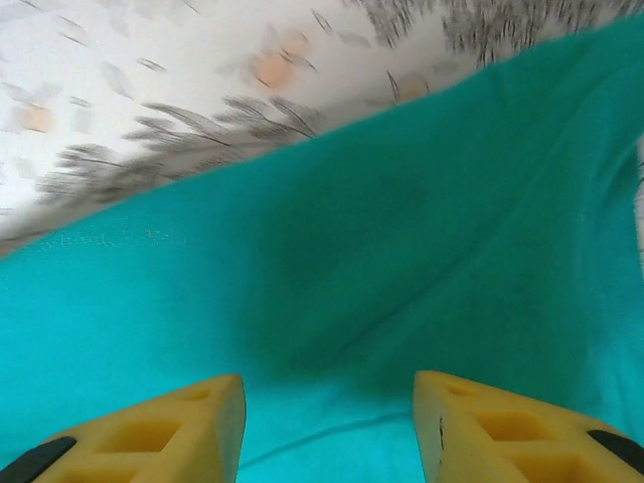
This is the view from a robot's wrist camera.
### At what distance from the camera does the spot at pixel <473, 183> appear? (Unit: inches)
4.7

### distance from the spot at pixel <167, 19> to the spot at pixel <419, 282>? (Unit: inches)
4.8

### What's the range from the camera to the spot at pixel <419, 282>? (Unit: inches)
4.8

### Please give distance of the spot at pixel <344, 205> from the spot at pixel <578, 303>. (Unit: inches)
3.0

### Work out how far the spot at pixel <586, 398> is from the camera's viewpoint. (Unit: inches)
4.7

### How far is the spot at pixel <586, 398> away from the spot at pixel <473, 183>? (Unit: inches)
2.9

